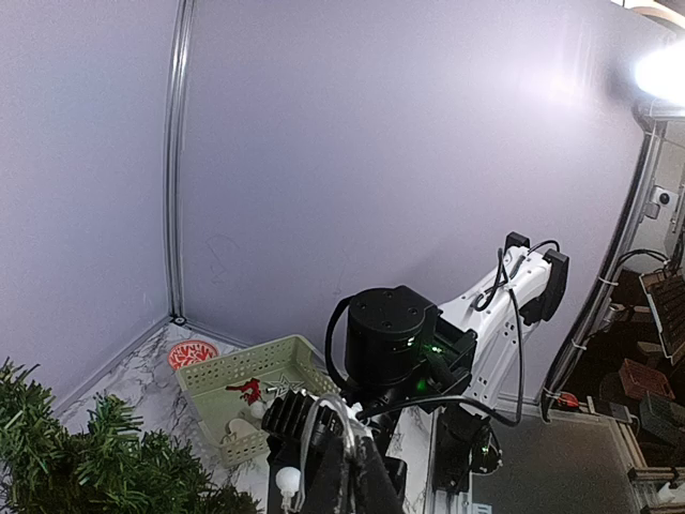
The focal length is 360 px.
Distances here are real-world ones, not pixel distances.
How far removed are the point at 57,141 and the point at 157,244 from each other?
403 mm

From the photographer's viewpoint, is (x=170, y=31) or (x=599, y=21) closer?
(x=599, y=21)

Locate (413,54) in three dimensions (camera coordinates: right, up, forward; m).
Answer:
(0.121, 0.394, 0.594)

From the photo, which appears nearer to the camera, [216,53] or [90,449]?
[90,449]

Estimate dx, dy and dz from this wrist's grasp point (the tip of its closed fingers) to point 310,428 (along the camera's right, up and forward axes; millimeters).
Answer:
(-19, -26, 68)

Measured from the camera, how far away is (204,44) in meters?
0.67

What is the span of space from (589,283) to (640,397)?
1079 millimetres

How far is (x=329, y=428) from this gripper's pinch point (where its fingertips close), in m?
0.07

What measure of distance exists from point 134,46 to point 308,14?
0.36 metres

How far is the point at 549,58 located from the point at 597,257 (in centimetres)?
41.8

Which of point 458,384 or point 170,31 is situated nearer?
point 458,384

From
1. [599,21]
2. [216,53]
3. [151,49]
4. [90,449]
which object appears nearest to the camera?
[90,449]

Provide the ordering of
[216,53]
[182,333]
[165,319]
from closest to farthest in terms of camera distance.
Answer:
[216,53] < [182,333] < [165,319]

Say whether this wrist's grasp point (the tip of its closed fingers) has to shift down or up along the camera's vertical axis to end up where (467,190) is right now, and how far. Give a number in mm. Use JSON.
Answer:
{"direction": "up", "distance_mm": 197}

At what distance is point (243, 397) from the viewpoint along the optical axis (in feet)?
2.28

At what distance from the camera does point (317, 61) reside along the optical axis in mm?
639

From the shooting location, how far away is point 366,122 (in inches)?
26.21

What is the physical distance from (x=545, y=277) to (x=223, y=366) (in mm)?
618

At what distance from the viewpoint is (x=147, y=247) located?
78.9 centimetres

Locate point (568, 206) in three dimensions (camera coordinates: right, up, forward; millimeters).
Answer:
(439, 115, 625)

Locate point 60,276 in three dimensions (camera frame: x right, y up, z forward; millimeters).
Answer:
(-549, -24, 535)

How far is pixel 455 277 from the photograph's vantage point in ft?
2.43

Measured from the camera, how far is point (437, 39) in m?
0.57

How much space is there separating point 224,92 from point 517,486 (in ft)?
3.34

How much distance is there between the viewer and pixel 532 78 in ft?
1.82

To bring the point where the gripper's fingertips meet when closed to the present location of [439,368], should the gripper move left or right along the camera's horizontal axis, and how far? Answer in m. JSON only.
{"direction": "right", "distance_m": 0.077}

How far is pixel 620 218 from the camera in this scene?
59.9 cm
